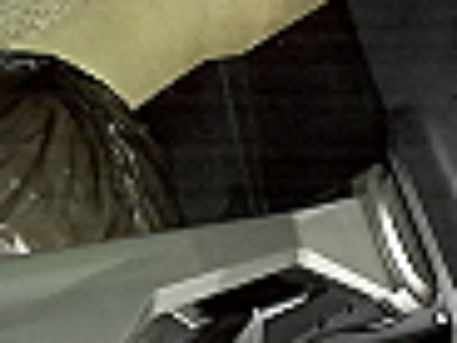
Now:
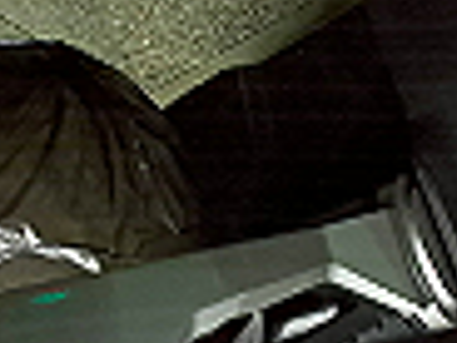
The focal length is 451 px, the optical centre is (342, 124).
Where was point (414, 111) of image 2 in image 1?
[390, 100]
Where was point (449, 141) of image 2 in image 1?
[424, 130]
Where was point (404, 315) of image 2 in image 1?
[376, 300]
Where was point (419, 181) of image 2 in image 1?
[395, 170]
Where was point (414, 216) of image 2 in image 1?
[387, 201]
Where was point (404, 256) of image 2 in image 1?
[375, 237]
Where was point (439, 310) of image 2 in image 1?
[409, 294]
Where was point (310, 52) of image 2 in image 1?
[290, 42]
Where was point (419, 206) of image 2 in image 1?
[392, 192]
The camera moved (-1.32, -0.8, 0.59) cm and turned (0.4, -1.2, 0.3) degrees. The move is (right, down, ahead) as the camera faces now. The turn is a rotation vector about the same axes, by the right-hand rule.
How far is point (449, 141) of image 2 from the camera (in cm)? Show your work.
In image 1: (424, 130)
Lens distortion: small
With the camera's turn undone = (424, 130) rotated by (-0.4, 1.2, -0.3) degrees = (434, 133)
Disparity in x = 434 - 449 = -15 px
Pixels from centre = 434 - 342 = 92 px
Depth = (focal length * move right - pixels from centre * move ahead) / disparity = (451 * (-1.32) - 92 * 0.59) / (-15) = (-595.32 - 54.28) / (-15) = -649.6 / (-15) = 43.3 cm
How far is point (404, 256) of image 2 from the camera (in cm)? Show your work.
In image 1: (375, 237)
Lens distortion: small
With the camera's turn undone = (375, 237) rotated by (-0.4, 1.2, -0.3) degrees = (385, 240)
Disparity in x = 385 - 404 = -19 px
Pixels from centre = 385 - 342 = 43 px
Depth = (focal length * move right - pixels from centre * move ahead) / disparity = (451 * (-1.32) - 43 * 0.59) / (-19) = (-595.32 - 25.37) / (-19) = -620.69 / (-19) = 32.7 cm
